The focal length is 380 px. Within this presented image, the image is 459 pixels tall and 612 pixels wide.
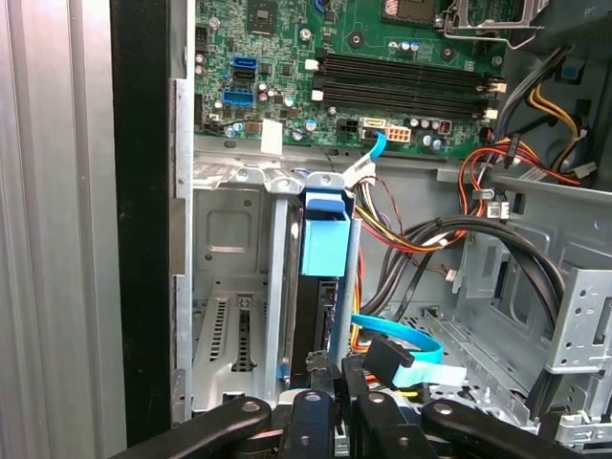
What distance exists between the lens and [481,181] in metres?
0.320

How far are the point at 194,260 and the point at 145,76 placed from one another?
21.8 cm

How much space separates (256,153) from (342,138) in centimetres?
7.2

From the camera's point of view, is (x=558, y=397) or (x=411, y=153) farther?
(x=411, y=153)

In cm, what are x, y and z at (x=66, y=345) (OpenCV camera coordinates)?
(-21.5, 10.0, 33.7)

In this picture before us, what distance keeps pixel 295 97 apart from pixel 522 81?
19.4 centimetres

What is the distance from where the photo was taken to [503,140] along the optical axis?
0.305 metres

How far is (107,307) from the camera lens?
0.334 m

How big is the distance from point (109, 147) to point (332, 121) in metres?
0.181

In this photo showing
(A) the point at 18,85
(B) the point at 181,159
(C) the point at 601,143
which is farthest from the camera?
(C) the point at 601,143

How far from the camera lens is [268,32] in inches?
11.08

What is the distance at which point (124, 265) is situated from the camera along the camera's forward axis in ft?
0.489

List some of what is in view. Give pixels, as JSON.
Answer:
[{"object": "flat blue sata cable", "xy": [404, 335]}]

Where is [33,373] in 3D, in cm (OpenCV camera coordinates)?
(-24.6, 12.6, 33.8)

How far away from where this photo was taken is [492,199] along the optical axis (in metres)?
0.310

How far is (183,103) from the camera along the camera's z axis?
0.144 meters

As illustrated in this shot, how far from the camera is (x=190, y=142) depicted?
0.484ft

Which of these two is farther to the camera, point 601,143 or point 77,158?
point 601,143
